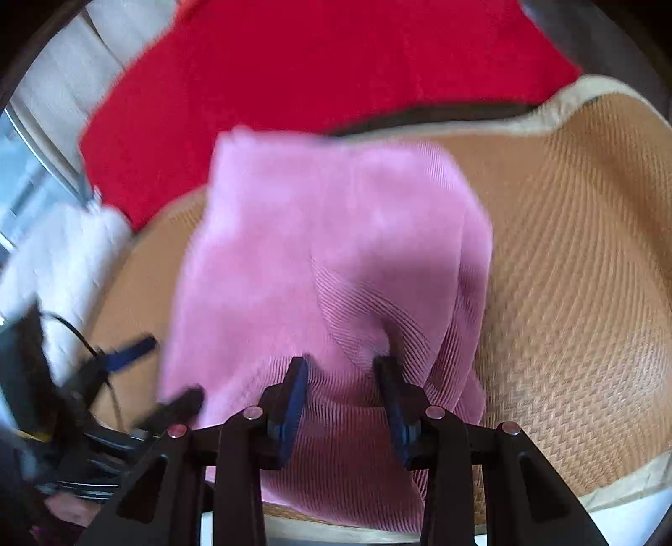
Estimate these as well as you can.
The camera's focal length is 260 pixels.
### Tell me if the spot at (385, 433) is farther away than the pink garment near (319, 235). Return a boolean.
false

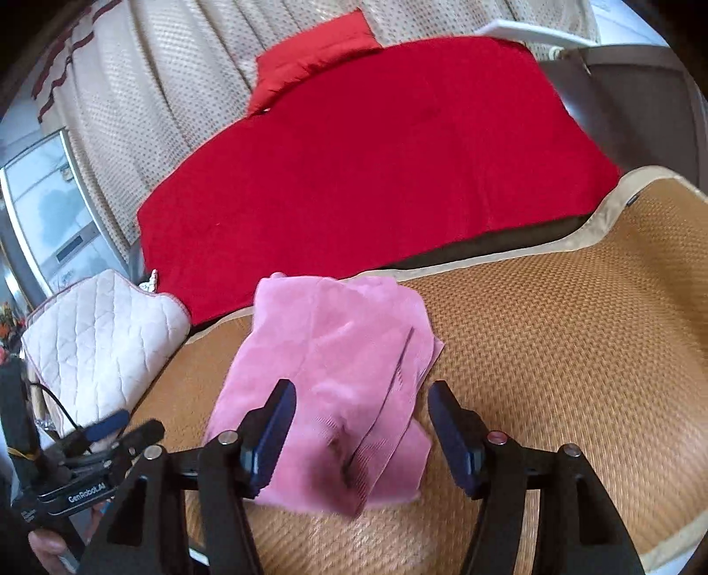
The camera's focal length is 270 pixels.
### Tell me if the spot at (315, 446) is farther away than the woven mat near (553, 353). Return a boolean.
false

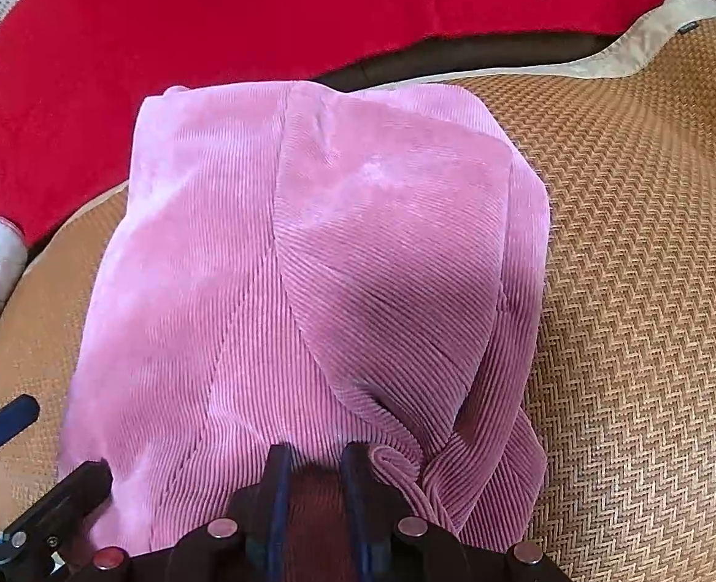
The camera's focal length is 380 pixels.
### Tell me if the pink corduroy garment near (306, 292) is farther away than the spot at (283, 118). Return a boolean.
false

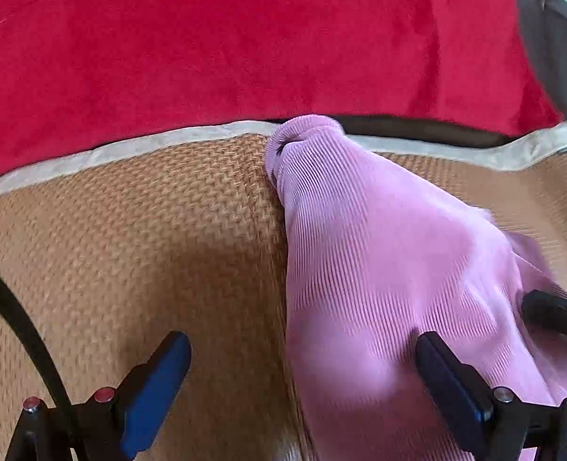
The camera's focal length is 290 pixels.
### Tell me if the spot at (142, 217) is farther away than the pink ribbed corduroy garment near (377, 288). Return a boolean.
true

